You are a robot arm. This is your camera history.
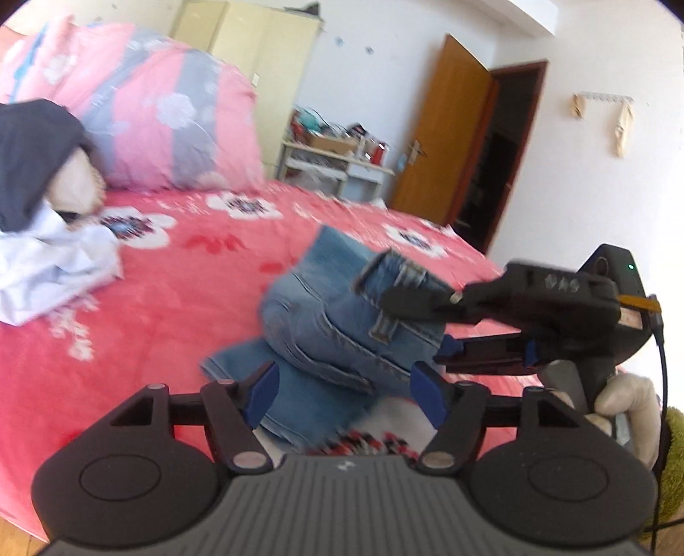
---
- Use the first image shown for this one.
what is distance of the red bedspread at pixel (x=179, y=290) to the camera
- About 0.391 metres.
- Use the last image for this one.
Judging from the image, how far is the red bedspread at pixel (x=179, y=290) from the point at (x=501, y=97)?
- About 3.386 metres.
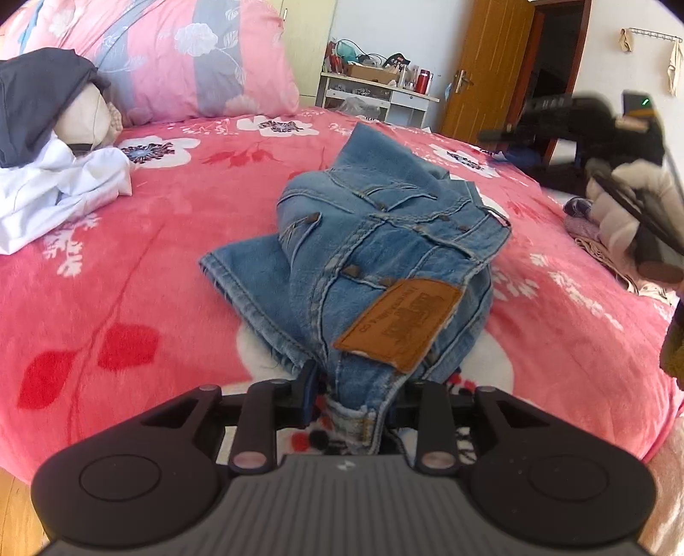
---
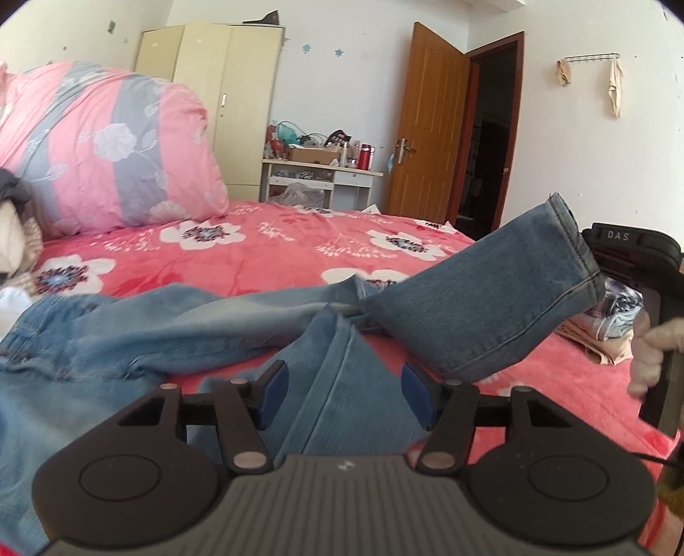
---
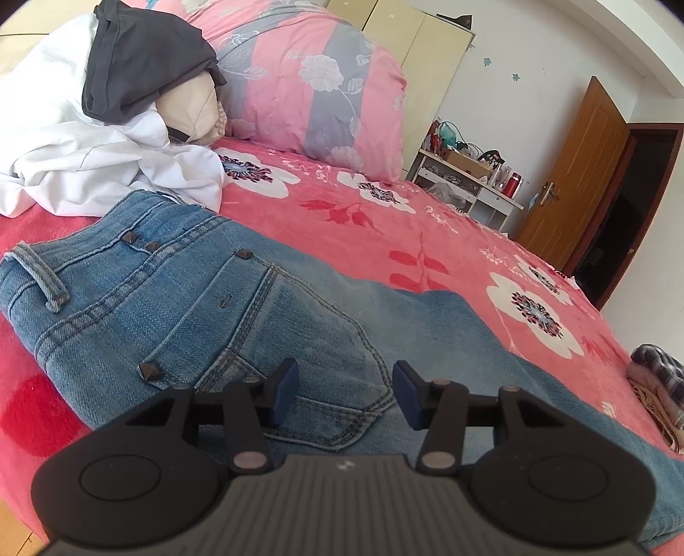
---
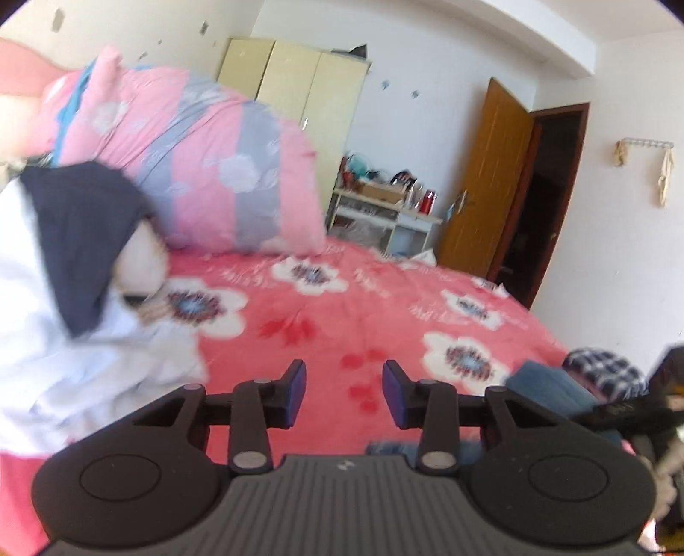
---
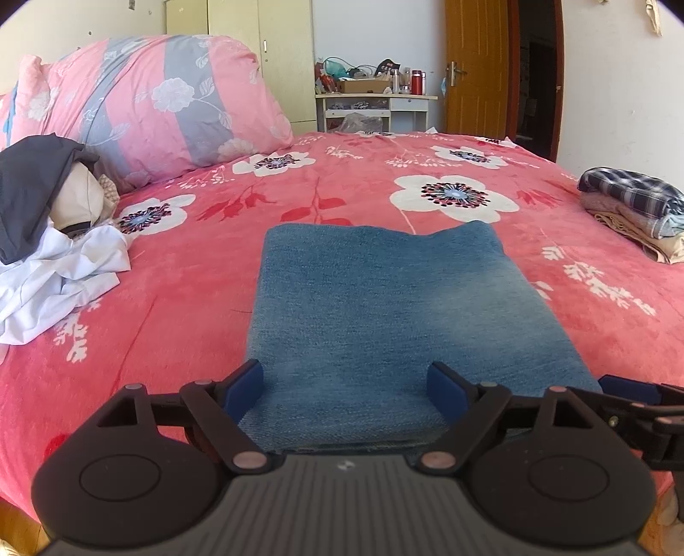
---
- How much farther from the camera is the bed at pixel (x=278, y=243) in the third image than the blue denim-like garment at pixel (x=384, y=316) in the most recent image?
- 0.550 metres.
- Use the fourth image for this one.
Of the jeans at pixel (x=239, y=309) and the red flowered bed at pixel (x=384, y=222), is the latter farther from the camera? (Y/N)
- Y.
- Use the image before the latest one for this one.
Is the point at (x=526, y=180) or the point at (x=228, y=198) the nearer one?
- The point at (x=228, y=198).
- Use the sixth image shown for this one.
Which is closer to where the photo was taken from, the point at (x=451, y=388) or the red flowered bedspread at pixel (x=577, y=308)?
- The point at (x=451, y=388).
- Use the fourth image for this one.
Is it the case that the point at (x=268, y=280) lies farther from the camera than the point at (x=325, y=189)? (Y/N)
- N.
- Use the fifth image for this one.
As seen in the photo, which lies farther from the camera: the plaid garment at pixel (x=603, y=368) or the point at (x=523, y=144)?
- The point at (x=523, y=144).
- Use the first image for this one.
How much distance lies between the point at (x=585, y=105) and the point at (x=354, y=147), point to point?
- About 1.743 metres.
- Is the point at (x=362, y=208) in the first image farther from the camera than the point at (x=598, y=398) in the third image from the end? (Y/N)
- Y.
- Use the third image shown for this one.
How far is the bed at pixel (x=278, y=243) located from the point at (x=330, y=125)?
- About 2.032 metres.
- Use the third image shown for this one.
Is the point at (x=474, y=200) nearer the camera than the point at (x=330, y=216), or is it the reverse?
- The point at (x=330, y=216).
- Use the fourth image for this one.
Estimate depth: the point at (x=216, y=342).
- About 0.147 metres.
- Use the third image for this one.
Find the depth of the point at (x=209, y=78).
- About 1.664 metres.
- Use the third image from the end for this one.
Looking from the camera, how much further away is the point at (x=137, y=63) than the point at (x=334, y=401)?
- About 0.120 metres.
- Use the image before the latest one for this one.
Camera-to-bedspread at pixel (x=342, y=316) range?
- About 0.716 metres.
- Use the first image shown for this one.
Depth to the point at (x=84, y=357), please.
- About 0.224 metres.
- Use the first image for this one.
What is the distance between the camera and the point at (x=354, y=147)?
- About 2.253 metres.
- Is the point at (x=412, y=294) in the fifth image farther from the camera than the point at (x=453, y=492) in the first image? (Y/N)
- Y.
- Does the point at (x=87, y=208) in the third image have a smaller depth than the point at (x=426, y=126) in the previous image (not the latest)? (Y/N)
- Y.
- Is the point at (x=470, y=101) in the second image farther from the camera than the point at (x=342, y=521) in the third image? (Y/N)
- Y.
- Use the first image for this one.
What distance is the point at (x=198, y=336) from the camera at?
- About 0.321 metres.
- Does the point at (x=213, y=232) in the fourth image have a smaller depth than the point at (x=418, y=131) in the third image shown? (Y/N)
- Y.
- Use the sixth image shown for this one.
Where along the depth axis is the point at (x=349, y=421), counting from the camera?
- About 0.139 metres.
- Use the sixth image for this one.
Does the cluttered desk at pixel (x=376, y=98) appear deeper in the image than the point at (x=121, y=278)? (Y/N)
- Y.
